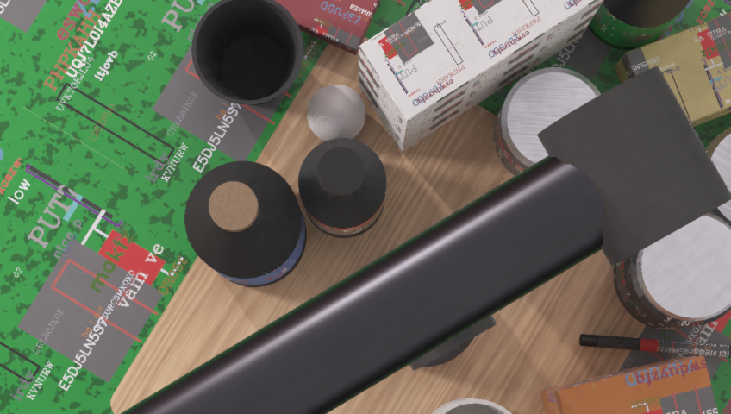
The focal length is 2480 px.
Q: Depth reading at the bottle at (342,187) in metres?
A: ~1.59 m.
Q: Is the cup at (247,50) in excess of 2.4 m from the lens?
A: No.
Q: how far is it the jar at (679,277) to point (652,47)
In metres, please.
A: ~0.18 m.
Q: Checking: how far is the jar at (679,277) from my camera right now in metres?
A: ~1.67 m.
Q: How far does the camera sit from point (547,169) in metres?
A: ~1.10 m.
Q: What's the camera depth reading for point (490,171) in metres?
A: ~1.82 m.
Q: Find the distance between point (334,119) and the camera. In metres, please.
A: ~1.78 m.
